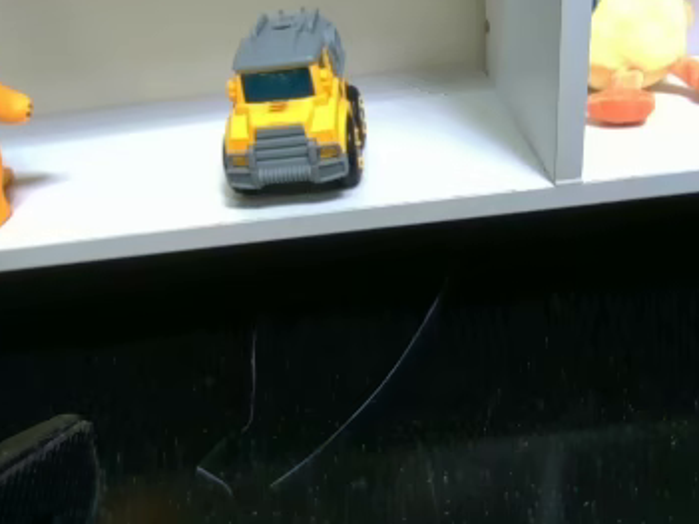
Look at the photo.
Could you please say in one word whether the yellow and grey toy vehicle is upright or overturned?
Upright
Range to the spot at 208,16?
It's roughly 0.444 metres from the lens.
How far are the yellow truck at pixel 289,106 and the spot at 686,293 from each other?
Approximately 0.240 metres.
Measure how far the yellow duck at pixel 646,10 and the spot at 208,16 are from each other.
Roughly 0.277 metres in a straight line.
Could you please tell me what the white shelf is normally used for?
Storing or displaying things
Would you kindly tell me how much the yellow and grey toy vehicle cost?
I'm sorry, but I can't tell its price from the photo.
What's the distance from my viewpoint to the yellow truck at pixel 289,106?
The depth is 0.314 metres.
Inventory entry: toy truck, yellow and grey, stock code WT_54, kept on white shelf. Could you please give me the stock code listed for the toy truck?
The stock code listed for the toy truck is WT_54.
